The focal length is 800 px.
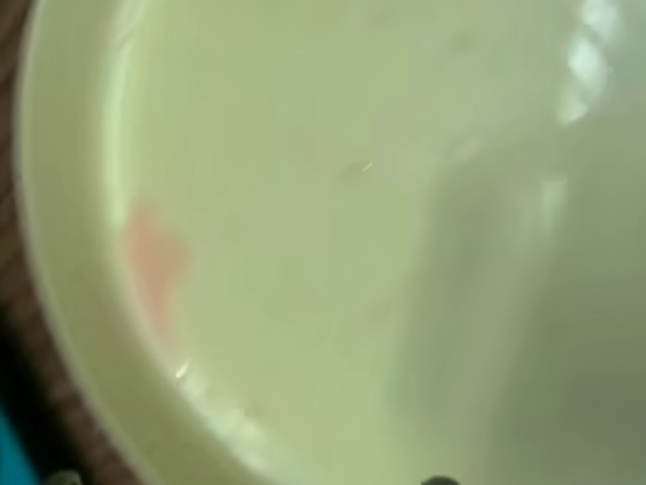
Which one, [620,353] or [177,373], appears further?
[177,373]

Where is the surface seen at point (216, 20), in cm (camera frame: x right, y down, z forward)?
(-2.4, -4.9, 17.3)

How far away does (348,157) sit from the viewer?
0.167m

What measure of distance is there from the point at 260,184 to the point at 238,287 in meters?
0.027

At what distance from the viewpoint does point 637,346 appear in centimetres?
15.2

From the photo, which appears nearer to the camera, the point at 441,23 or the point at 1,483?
the point at 441,23

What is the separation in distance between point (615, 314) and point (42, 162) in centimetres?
14.0

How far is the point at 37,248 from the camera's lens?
7.86 inches

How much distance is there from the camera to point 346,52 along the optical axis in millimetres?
161

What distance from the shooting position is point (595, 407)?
15.8cm

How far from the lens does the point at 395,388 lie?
17.7 centimetres

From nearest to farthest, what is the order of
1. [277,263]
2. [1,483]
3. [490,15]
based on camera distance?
[490,15], [277,263], [1,483]

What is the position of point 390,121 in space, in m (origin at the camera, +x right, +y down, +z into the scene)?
(0.013, -0.024, 0.161)

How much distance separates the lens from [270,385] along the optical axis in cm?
19.1

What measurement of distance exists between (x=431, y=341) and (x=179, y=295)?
0.212 ft

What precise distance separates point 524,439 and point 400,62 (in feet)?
0.263

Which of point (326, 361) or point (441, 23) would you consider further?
point (326, 361)

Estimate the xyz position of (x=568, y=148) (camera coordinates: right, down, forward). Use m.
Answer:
(0.044, -0.017, 0.147)

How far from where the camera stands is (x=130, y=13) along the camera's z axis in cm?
18.2

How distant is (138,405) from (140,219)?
0.048m

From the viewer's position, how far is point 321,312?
0.589 feet

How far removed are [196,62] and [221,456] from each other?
0.097 metres

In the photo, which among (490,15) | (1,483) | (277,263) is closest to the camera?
(490,15)
